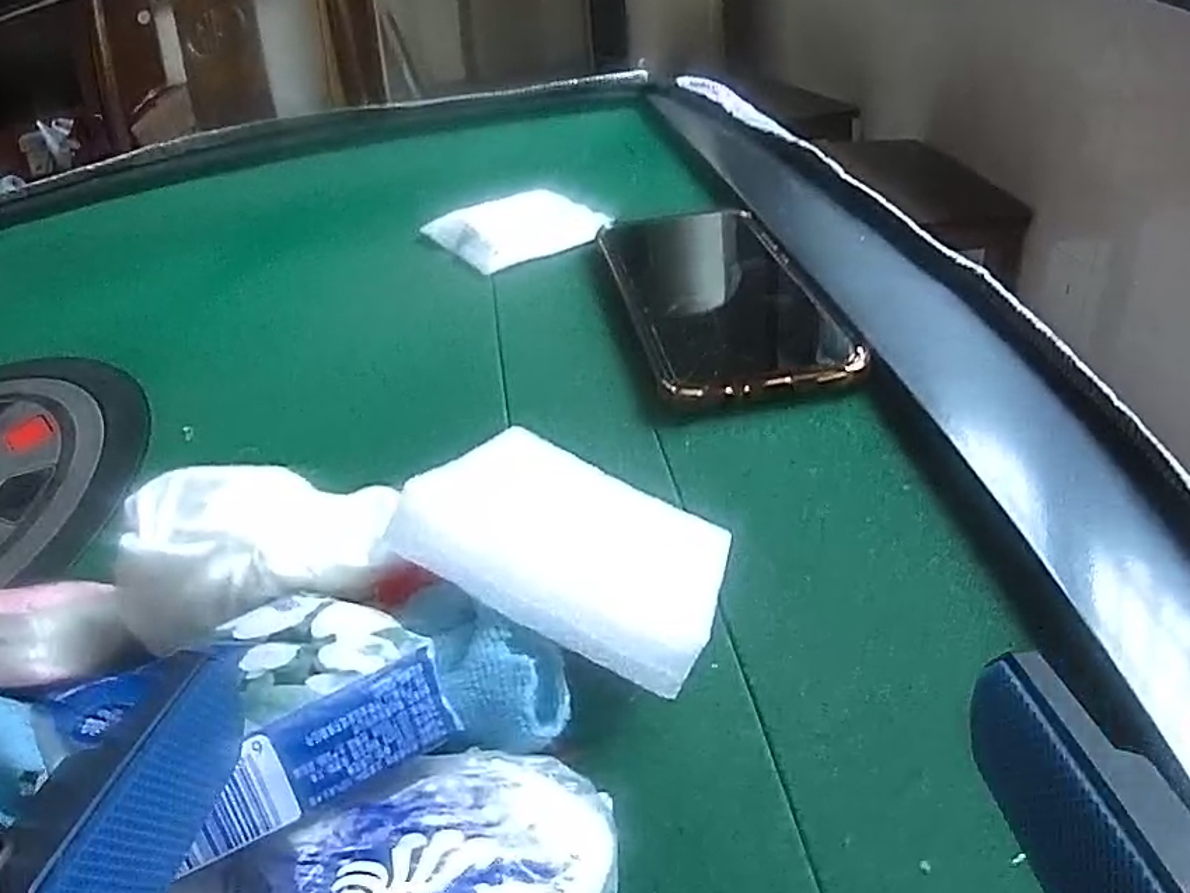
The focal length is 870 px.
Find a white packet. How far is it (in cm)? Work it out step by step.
Pixel: (509, 225)
Endpoints: (444, 250), (591, 208)
Size in pixels = sqrt((591 - 444)^2 + (250 - 208)^2) = 153 px
Physical size ≈ 8.2 cm
Distance = focal length * physical size / size in pixels = 870 * 8.2 / 153 = 46.6 cm
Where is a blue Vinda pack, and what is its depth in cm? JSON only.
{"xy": [443, 885], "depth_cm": 11.8}
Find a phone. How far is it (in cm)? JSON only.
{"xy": [729, 307], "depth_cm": 34.5}
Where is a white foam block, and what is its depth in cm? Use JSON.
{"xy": [569, 561], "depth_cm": 17.3}
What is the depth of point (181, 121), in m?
2.073
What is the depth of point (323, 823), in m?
0.127
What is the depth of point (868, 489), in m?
0.260
